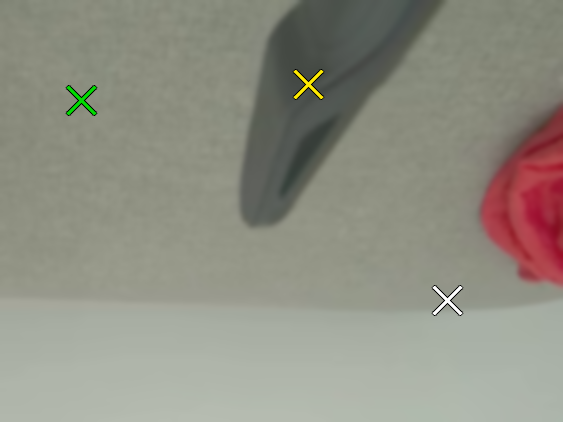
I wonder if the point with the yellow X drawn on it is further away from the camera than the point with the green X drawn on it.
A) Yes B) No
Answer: B) No
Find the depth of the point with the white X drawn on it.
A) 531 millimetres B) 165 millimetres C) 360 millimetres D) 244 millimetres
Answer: A) 531 millimetres
